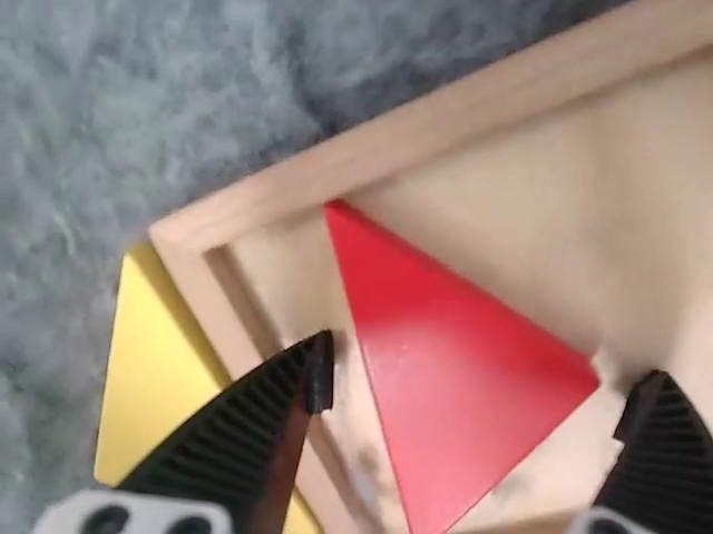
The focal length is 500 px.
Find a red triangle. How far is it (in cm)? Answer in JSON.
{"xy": [446, 356], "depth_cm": 11.1}
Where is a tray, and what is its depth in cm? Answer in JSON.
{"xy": [446, 124], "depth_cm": 9.3}
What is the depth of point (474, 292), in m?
0.108
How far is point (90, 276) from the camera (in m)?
0.121
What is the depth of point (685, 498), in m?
0.078
